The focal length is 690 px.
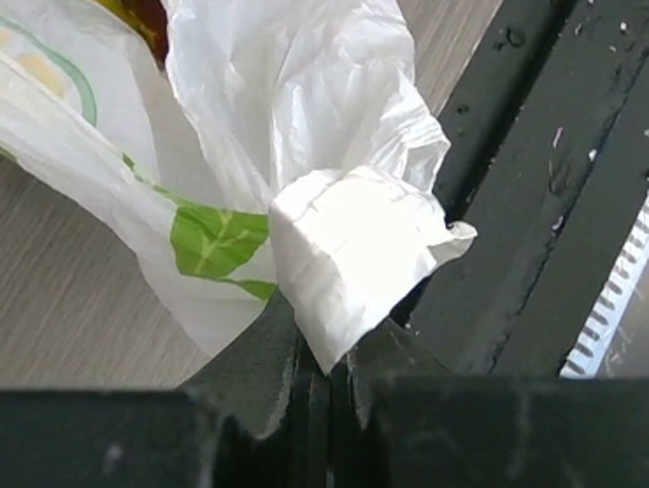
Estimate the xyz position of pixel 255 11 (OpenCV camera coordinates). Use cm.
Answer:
(-2.2, -7.2, 20.9)

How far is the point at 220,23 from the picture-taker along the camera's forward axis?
21.0 centimetres

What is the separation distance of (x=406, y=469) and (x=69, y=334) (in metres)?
0.324

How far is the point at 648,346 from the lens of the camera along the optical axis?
434 millimetres

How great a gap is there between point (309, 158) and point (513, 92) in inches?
10.97

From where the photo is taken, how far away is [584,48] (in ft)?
1.357

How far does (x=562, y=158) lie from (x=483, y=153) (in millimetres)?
49

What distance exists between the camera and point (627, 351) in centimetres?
42.9

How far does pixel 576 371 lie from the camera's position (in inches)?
16.44

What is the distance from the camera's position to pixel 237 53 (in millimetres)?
206

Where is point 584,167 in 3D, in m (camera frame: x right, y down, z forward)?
(0.160, -0.047, 0.416)

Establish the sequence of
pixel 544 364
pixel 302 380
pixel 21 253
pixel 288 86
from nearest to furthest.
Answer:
pixel 302 380
pixel 288 86
pixel 21 253
pixel 544 364

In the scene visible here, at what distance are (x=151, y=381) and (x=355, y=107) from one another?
213mm

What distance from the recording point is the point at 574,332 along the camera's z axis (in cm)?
41.6

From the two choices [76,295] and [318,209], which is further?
[76,295]

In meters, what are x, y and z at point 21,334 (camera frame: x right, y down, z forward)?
(-0.139, 0.041, 0.324)

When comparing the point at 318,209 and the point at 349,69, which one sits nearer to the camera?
the point at 318,209

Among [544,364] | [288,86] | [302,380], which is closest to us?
[302,380]

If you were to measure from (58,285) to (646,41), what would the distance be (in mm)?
377

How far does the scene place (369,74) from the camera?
0.186m

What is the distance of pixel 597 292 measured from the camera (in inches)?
16.53

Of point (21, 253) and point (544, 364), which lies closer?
point (21, 253)

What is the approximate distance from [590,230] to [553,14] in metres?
0.139
